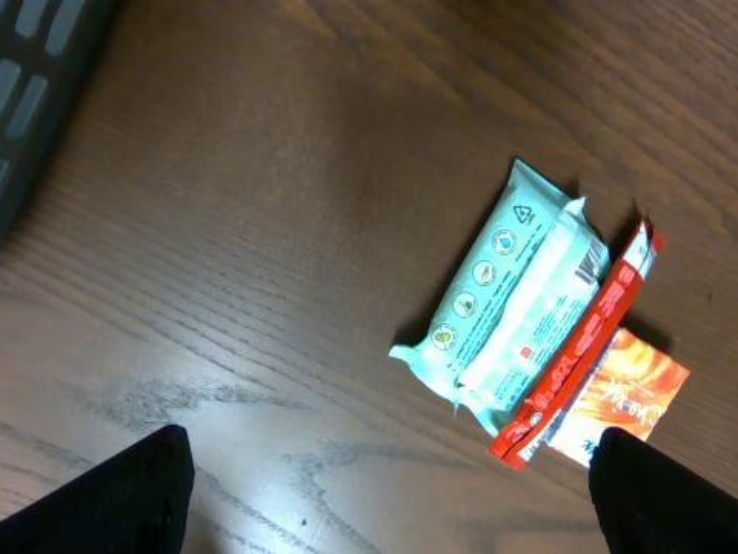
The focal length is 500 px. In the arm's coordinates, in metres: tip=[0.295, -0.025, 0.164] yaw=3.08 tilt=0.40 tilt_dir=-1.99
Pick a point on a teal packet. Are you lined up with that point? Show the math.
Teal packet: pixel (523, 290)
Spot straight below the gripper: (338, 313)
Error right in the picture ≈ 0.092 m
Error up in the picture ≈ 0.016 m
Picture right, in the arm's axes = (cos(yaw), sin(yaw)) = (cos(3.08), sin(3.08)) = (-0.998, 0.062)
Picture up, in the arm's axes = (-sin(yaw), cos(yaw)) = (-0.062, -0.998)
Move = error right * picture right + error up * picture up = 0.092 * (-0.998, 0.062) + 0.016 * (-0.062, -0.998) = (-0.093, -0.010) m
New position = tip + move = (0.295, -0.025) + (-0.093, -0.010) = (0.202, -0.035) m
Length of the move = sqrt((-0.093)^2 + (-0.010)^2) = 0.094 m
Lined up (within 0.02 m)? 0.094 >= 0.02, so no
